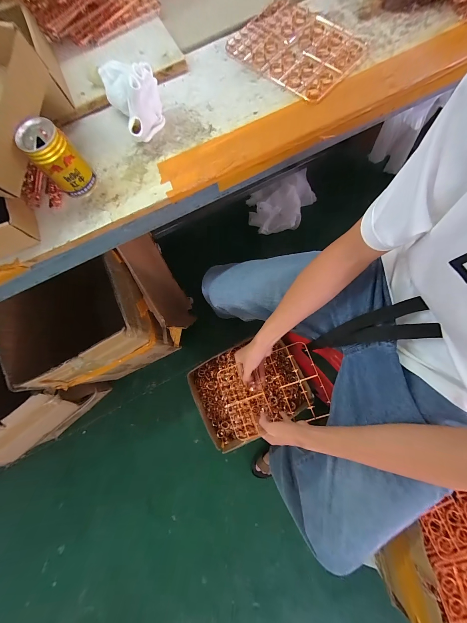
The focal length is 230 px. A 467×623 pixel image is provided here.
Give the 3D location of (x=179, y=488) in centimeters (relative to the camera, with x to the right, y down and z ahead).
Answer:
(-22.6, 73.6, 95.0)

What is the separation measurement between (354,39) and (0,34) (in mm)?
574

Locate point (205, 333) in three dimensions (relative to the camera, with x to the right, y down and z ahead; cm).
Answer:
(-13.3, 10.4, 109.2)

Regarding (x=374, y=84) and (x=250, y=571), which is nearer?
(x=374, y=84)

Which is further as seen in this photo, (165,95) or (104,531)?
(104,531)

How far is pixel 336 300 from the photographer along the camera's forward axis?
1.466ft

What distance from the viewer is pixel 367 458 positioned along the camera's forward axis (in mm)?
376

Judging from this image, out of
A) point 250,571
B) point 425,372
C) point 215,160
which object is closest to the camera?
point 425,372

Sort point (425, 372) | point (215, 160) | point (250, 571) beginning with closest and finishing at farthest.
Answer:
1. point (425, 372)
2. point (215, 160)
3. point (250, 571)

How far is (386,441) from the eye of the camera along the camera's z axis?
364 mm

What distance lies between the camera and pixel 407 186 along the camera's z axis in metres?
0.242

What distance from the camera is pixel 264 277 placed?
49.5 centimetres

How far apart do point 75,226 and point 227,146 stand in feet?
0.990

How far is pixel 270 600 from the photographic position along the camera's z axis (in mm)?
780

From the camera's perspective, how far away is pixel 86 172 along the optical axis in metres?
0.382

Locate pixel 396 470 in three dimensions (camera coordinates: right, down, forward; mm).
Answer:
(251, 244, 350)

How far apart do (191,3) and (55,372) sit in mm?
907

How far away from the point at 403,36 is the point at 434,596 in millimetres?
1043

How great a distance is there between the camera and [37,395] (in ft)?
2.277

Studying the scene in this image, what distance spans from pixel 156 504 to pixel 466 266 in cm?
121.1

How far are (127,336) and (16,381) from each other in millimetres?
298

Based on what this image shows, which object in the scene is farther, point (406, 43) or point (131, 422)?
point (131, 422)

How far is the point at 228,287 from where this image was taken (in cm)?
52.7
